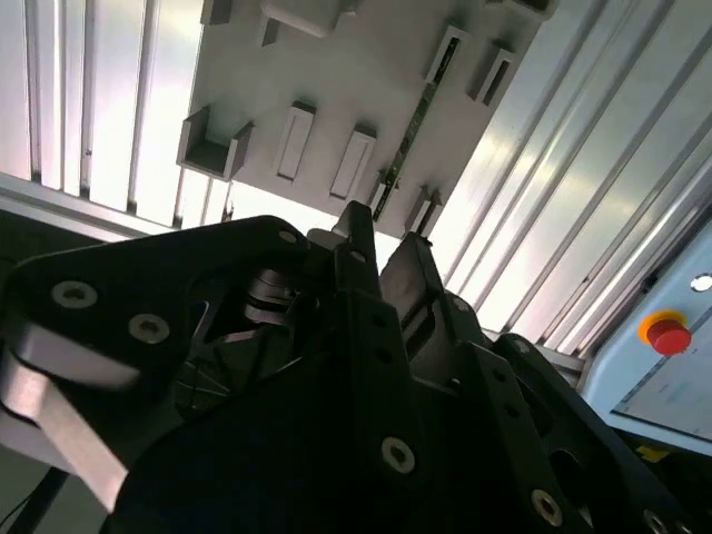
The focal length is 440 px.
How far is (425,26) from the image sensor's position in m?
0.287

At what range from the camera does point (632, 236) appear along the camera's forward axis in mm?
369

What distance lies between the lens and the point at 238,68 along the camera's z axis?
305mm

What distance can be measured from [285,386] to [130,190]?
1.153 feet

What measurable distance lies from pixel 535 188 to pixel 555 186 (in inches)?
0.61

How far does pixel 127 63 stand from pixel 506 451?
1.156ft

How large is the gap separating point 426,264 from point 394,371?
0.219ft

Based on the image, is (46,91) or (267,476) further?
(46,91)

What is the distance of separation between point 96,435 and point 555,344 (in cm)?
44.1

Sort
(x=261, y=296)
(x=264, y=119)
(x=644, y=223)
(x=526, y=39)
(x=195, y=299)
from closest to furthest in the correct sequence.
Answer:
(x=195, y=299) → (x=261, y=296) → (x=526, y=39) → (x=264, y=119) → (x=644, y=223)

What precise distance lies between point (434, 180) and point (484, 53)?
94 millimetres

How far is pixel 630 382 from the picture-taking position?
410 millimetres

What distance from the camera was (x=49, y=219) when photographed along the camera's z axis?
1.251ft

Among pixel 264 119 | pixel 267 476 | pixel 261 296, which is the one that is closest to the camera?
pixel 267 476

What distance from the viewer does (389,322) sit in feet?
0.310

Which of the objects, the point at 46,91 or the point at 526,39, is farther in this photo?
the point at 46,91

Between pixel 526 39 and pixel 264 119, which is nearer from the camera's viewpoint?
pixel 526 39

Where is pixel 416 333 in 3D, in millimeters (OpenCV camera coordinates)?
(18, 20, 128)

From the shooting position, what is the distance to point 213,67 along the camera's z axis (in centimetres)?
30.5

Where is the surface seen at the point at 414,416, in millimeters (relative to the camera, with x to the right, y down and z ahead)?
(10, 26, 73)

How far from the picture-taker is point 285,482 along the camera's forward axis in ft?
0.205

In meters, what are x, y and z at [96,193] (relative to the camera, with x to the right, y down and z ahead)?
(-0.217, -0.060, 0.368)

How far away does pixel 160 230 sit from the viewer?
385mm
